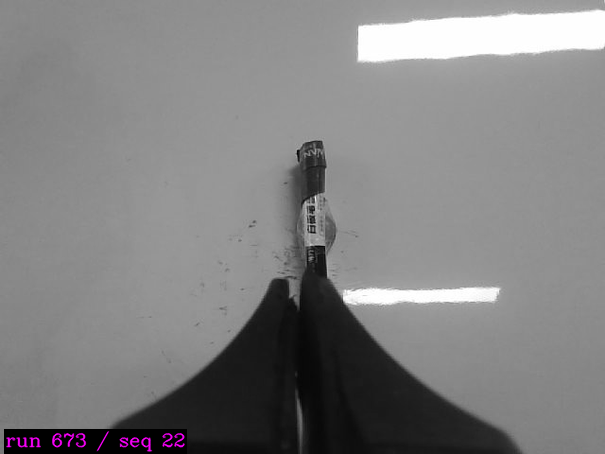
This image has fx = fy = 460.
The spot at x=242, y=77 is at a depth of 15.1 inches.
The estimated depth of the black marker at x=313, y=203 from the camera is 12.2 inches.
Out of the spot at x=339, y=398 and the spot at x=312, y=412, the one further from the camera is the spot at x=312, y=412.
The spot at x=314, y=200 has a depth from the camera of 12.2 inches.
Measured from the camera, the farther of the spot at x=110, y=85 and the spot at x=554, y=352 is the spot at x=110, y=85.
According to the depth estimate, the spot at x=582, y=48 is 15.1 inches from the camera.
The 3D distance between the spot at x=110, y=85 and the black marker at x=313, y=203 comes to 8.1 inches.
